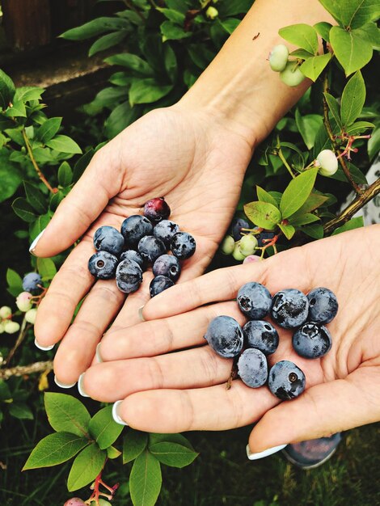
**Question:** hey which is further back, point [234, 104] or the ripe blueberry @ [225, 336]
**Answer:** point [234, 104]

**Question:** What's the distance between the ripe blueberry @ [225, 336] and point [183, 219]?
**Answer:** 9.2 cm

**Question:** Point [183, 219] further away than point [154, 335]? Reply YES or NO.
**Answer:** YES

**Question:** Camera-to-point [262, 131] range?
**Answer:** 40.9 cm

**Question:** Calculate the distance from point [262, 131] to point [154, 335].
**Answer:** 15.3 cm

